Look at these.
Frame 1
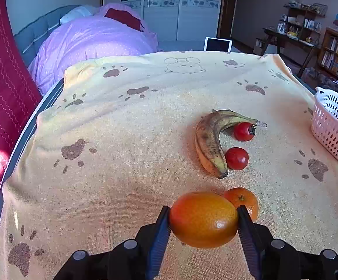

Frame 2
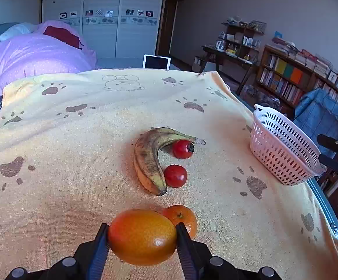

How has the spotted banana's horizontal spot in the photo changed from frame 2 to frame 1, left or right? Right
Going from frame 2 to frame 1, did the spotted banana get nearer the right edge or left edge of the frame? Right edge
